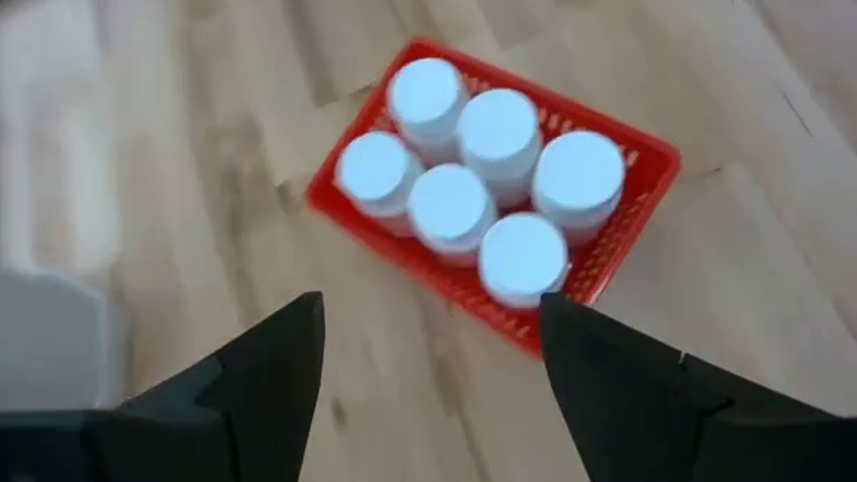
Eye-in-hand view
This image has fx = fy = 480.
Out of the bottle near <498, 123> and the red basket near <653, 158>, the one positioned farther from the gripper's fingertips is the red basket.
In the photo, the red basket near <653, 158> appears, relative to the cap near <524, 252>, more to the right.
Looking at the image, the bottle is positioned relative to the cap near <524, 252> in this vertical direction: up.
